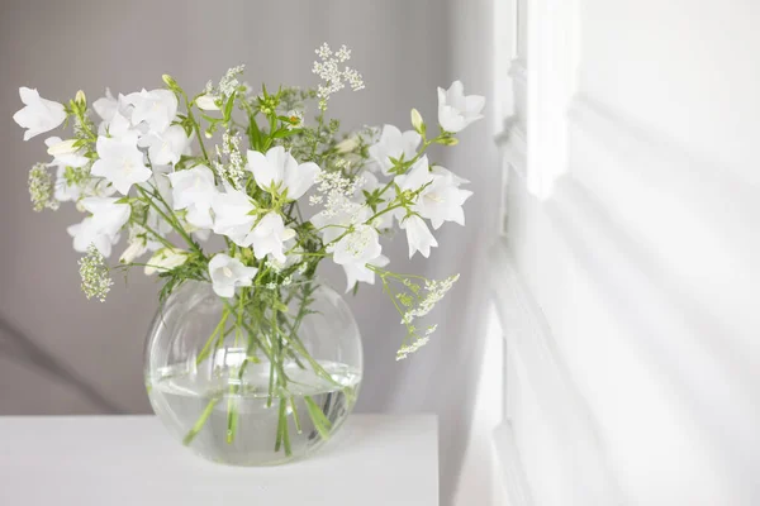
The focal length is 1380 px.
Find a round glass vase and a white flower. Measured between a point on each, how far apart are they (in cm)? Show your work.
Round glass vase: at (253, 371), depth ~ 103.5 cm
White flower: at (435, 192), depth ~ 99.6 cm
Offset in the image plane ~ 18.8 cm
Depth offset = 103.5 - 99.6 = 3.9 cm
Straight-line distance = sqrt(offset in the image plane**2 + depth offset**2) = sqrt(18.8**2 + 3.9**2) = 19.2 cm
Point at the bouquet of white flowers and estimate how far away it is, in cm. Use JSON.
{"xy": [250, 189], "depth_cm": 100.6}
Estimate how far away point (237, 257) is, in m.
1.018
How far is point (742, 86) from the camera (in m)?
0.565
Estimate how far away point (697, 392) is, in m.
0.593
